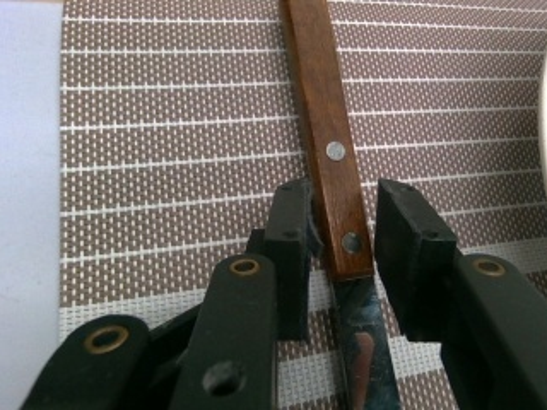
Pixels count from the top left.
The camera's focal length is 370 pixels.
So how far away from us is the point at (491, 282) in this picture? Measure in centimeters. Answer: 6.2 centimeters.
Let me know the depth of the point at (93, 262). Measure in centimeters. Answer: 10.5 centimeters.
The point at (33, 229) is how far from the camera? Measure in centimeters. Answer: 10.6 centimeters.
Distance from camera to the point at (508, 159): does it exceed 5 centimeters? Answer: Yes.
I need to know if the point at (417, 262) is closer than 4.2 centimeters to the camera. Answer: No.
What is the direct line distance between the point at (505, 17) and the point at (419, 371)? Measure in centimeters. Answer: 14.9 centimeters.
